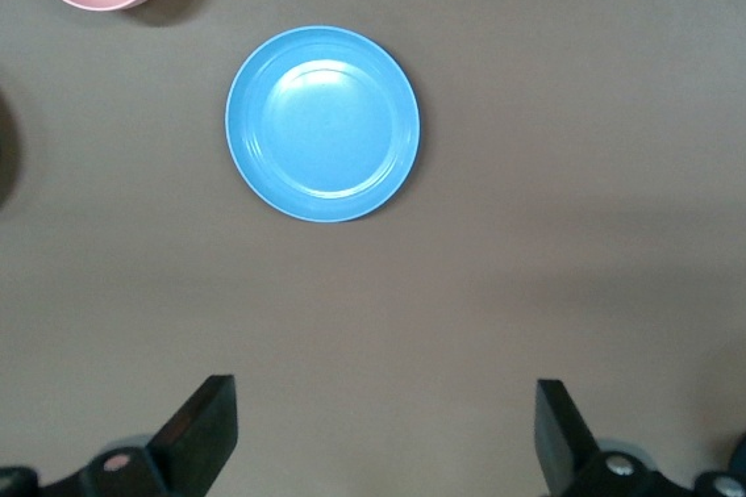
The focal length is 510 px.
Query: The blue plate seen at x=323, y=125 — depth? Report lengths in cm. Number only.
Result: 52.9
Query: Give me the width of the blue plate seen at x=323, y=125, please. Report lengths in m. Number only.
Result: 0.195
